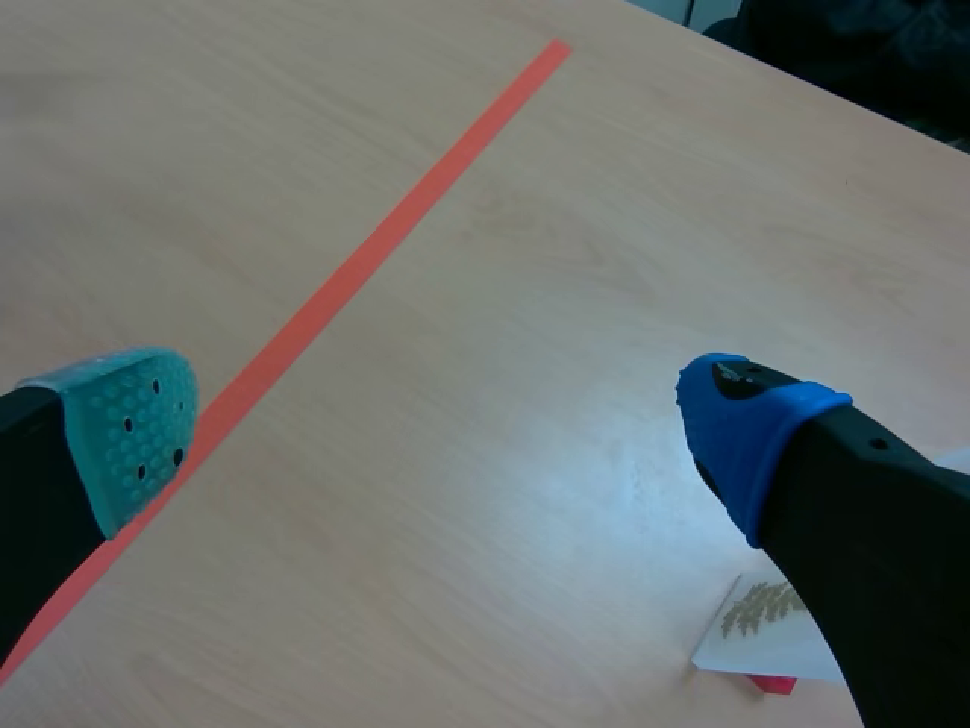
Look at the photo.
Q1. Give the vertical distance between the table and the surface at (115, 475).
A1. Its height is 22.6cm.

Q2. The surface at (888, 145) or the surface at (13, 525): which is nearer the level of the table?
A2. The surface at (888, 145) is lower.

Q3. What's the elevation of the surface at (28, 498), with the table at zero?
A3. Its height is 23.9cm.

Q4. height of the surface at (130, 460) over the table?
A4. Its height is 22.5cm.

